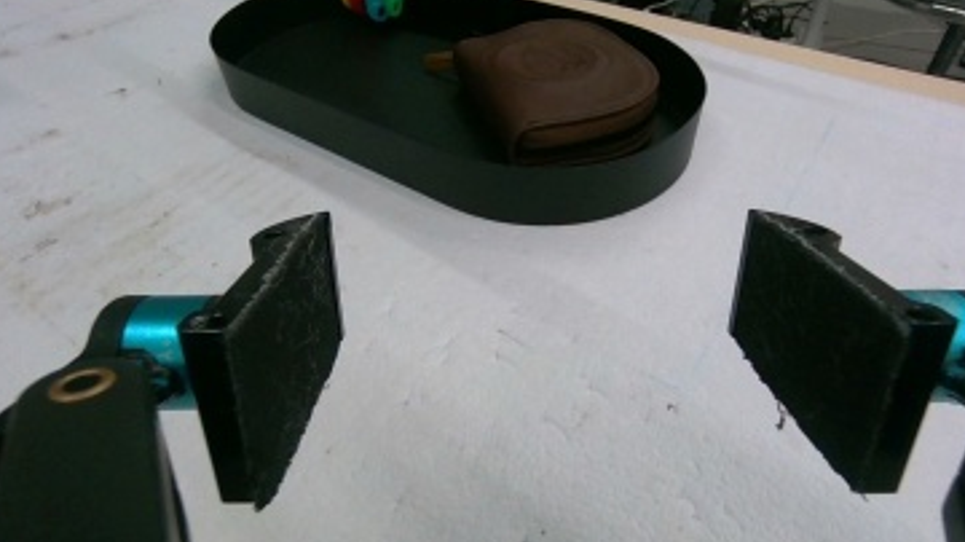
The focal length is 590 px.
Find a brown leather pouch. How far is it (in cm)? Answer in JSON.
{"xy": [561, 87], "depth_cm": 27.7}
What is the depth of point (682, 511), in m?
0.16
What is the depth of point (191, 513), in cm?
16.8
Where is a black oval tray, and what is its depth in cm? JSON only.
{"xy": [325, 108], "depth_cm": 27.6}
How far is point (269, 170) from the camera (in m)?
0.29
